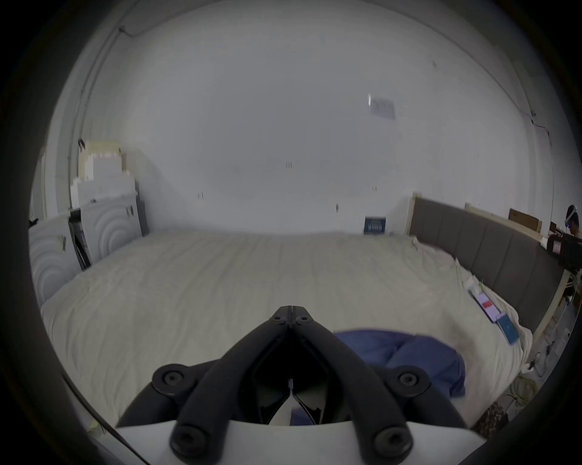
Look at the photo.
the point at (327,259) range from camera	76.3 centimeters.
